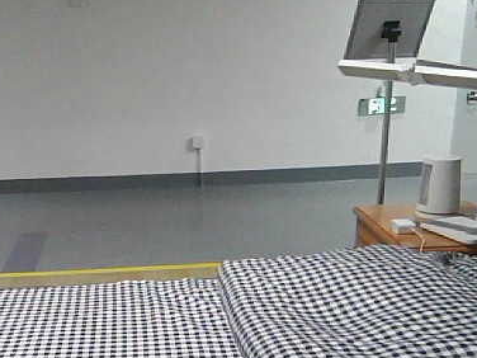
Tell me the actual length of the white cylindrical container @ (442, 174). 179 millimeters
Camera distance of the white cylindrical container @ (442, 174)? 1899 millimeters
